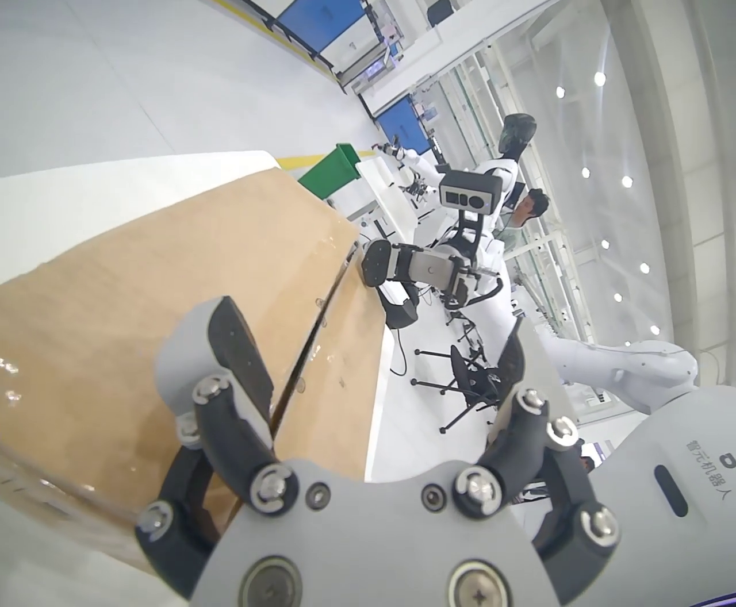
<question>What's the depth to the point at (467, 20)?</question>
<answer>about 4.0 m</answer>
<question>What's the depth to the point at (103, 30)?</question>
<answer>about 1.1 m</answer>
<question>What's the depth to the point at (121, 474)?</question>
<answer>about 0.1 m</answer>
<question>What's the depth to the point at (367, 84)?</question>
<answer>about 4.9 m</answer>
<question>What's the depth to the point at (238, 39)?</question>
<answer>about 2.1 m</answer>
<question>What's the depth to the point at (152, 25)?</question>
<answer>about 1.3 m</answer>
<question>Tell me the distance from the viewpoint to the point at (389, 88).</question>
<answer>about 4.9 m</answer>
<question>Give me the direct distance from the point at (467, 20) to the point at (152, 25).</question>
<answer>about 4.8 m</answer>
